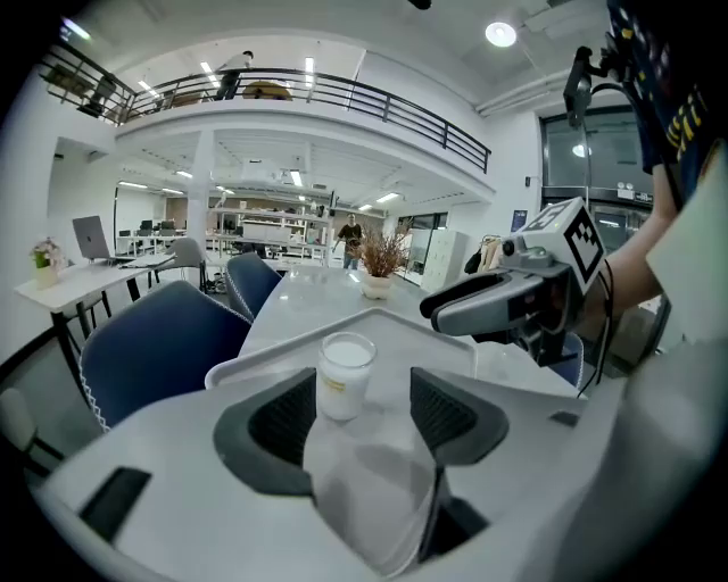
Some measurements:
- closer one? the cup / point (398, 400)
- The cup is closest.
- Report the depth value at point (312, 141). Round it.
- Approximately 7 feet.
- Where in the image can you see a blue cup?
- I can't find the blue cup in this picture.
